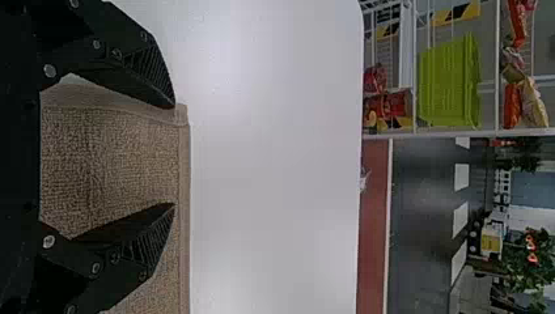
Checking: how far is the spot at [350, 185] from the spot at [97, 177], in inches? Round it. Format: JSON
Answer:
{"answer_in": 13}
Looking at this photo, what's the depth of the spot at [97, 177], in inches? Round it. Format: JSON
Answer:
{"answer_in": 7}
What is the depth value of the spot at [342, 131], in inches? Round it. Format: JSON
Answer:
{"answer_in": 15}
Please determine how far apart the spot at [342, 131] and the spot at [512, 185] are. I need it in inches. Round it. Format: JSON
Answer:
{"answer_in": 582}
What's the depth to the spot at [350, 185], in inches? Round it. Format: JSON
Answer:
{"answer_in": 16}
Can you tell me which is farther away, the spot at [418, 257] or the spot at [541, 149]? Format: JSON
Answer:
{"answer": "spot at [541, 149]"}
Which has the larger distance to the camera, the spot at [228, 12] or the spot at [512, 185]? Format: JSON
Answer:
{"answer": "spot at [512, 185]"}
